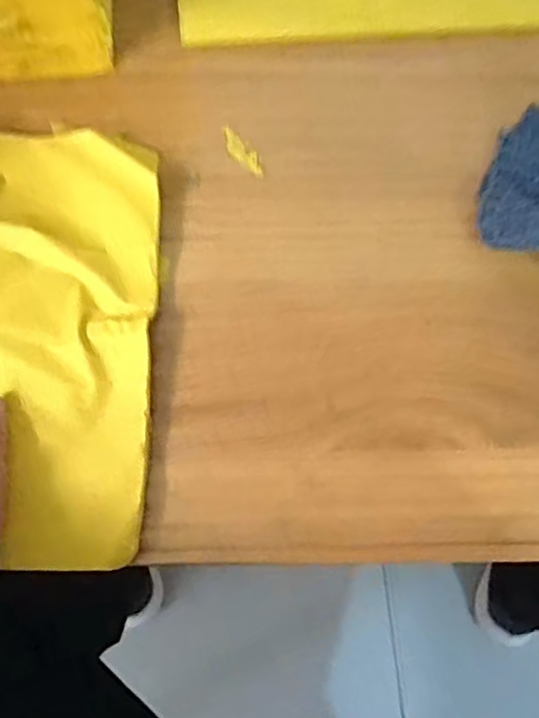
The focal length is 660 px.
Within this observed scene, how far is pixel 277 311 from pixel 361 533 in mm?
150

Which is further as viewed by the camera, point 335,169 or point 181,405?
point 335,169

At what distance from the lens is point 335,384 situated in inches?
16.35

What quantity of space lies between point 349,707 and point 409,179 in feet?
2.052

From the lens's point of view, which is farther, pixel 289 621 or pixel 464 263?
pixel 289 621

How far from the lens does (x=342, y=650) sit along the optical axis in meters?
0.796

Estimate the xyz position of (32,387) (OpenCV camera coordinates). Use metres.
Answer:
(-0.149, 0.019, 0.421)

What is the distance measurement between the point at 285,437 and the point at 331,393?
0.136 feet

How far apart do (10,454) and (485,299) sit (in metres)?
0.324

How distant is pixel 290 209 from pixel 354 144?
0.237ft

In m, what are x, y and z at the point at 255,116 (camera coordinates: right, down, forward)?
(-0.009, -0.176, 0.493)

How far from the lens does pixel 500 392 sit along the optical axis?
1.395ft

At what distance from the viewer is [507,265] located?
0.450 meters

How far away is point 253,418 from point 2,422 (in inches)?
6.07

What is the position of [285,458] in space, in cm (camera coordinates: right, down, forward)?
(1.0, 6.1, 39.3)

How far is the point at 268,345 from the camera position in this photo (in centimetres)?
42.2

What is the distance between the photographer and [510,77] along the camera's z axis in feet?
1.646

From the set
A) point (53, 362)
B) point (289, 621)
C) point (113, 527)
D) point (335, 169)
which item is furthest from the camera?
point (289, 621)

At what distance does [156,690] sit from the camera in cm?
76.4

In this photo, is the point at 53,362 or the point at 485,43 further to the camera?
the point at 485,43

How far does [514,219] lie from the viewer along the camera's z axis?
42.9cm

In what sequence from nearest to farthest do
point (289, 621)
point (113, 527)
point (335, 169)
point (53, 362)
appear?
point (113, 527) → point (53, 362) → point (335, 169) → point (289, 621)

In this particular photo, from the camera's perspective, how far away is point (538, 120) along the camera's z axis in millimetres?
486
